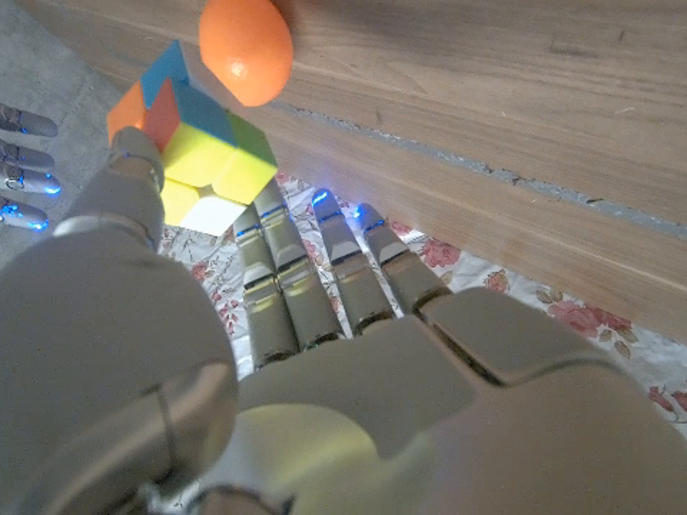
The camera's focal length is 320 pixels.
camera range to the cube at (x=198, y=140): 4.3 in
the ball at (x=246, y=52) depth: 9.0 in
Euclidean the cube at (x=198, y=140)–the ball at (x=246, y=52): 6.1 in
